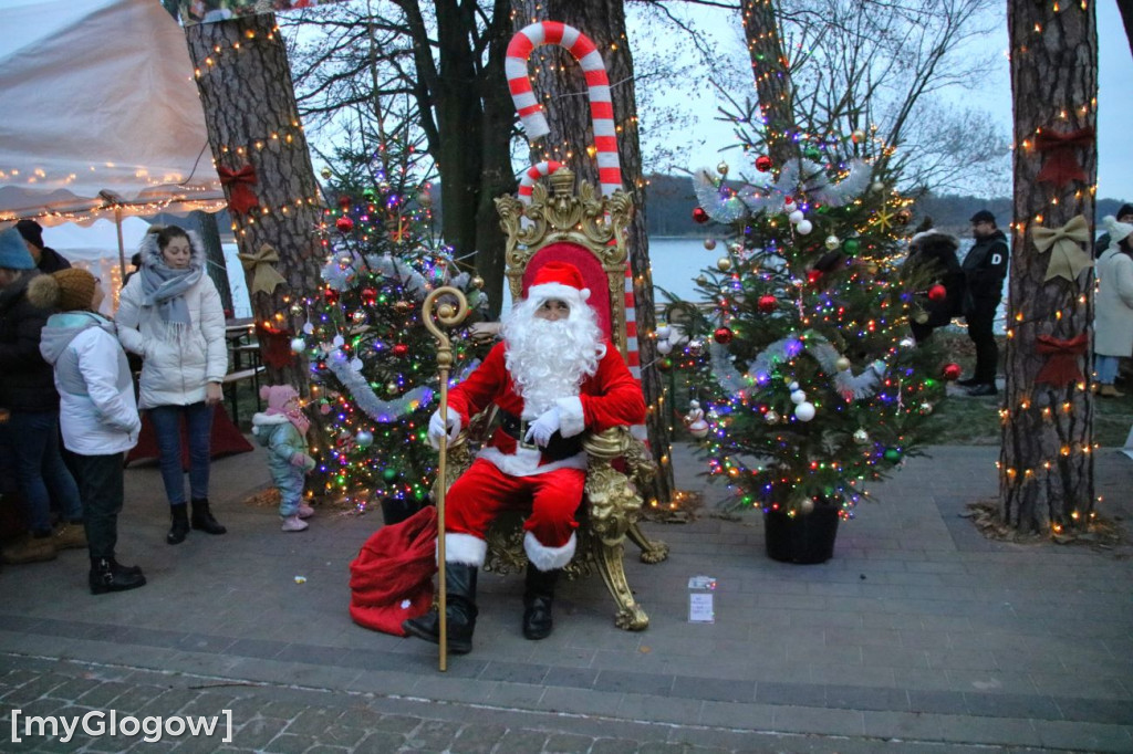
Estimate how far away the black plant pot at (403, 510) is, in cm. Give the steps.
Edge pixels: (380, 502), (425, 505)
True span ≈ 29.7 cm
Span in the image = √((425 - 380)² + (505 - 502)²) = 45 px
Focal length ≈ 910 px
Depth = focal length × true span / span in the image = 910 × 29.7 / 45 = 600.6 cm
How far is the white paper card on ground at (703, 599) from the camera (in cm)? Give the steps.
Edge pixels: (701, 575), (699, 622)
True span ≈ 24.7 cm
Span in the image = √((701 - 699)² + (622 - 575)²) = 47 px
Depth = focal length × true span / span in the image = 910 × 24.7 / 47 = 478.2 cm
